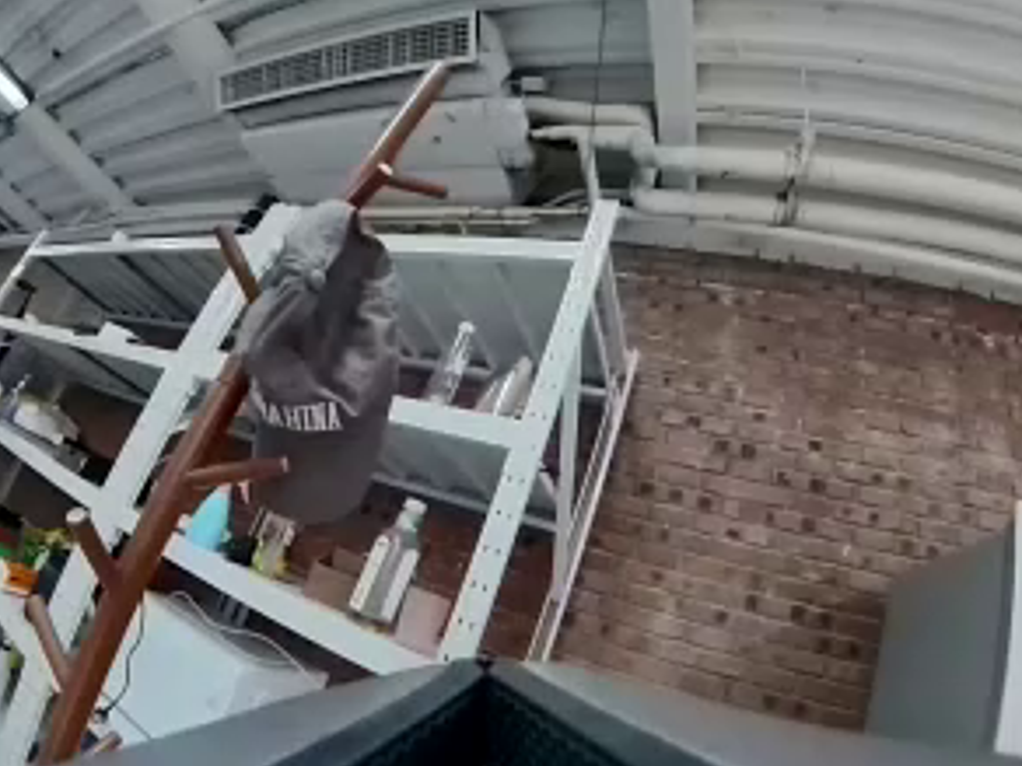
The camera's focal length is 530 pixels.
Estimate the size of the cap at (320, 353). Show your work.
Actual size ≈ 27.6 cm
Edges: (320, 204), (320, 519)
Apparent size = 519 - 204 = 315 px
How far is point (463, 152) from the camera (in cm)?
177.7
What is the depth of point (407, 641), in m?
0.810
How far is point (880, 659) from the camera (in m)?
1.028
